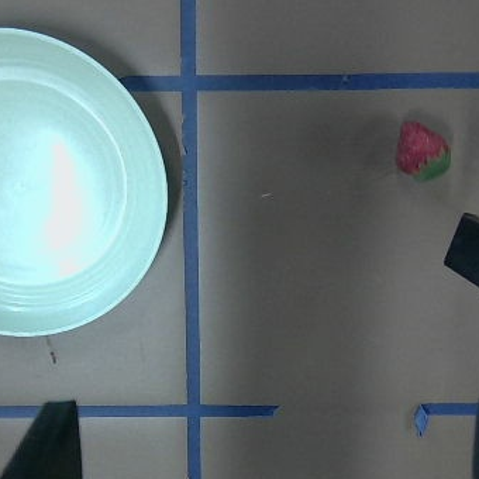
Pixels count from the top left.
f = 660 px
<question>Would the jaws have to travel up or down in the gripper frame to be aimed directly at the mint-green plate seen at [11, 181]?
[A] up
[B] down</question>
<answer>A</answer>
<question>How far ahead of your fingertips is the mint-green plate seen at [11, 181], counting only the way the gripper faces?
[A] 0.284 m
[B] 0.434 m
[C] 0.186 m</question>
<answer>A</answer>
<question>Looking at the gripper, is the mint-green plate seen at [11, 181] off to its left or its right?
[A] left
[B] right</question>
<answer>A</answer>
